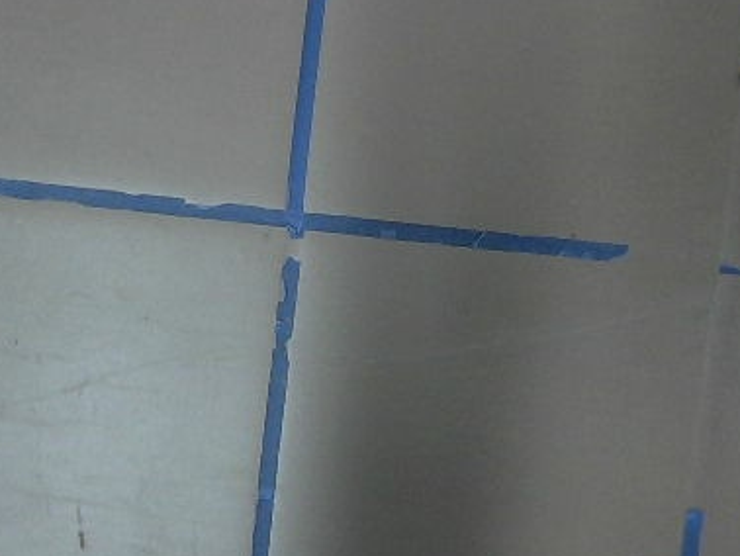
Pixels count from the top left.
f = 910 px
camera depth of pixel x=4, y=173 - 19.5 inches
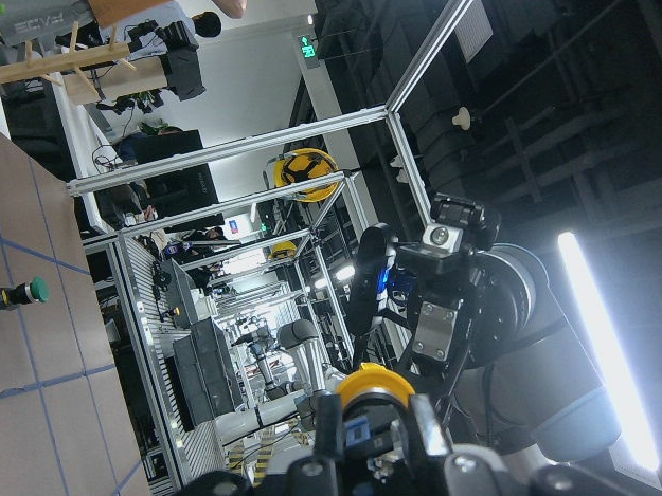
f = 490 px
camera depth of pixel x=5, y=438 - 24.7 inches
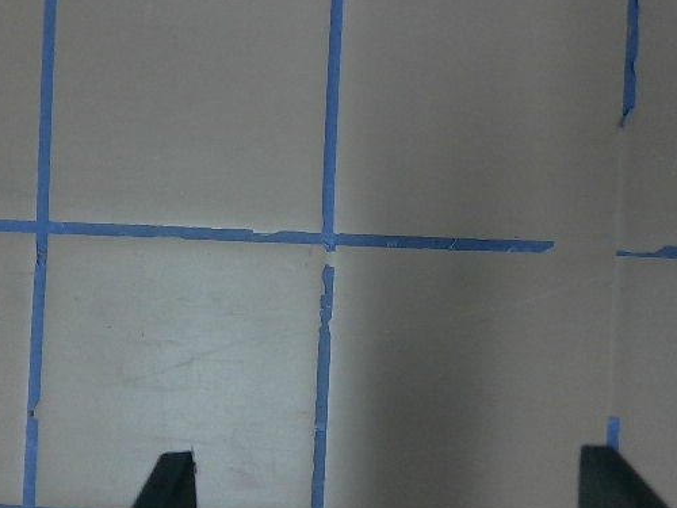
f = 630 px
camera depth of pixel x=580, y=99 - 20.3 inches
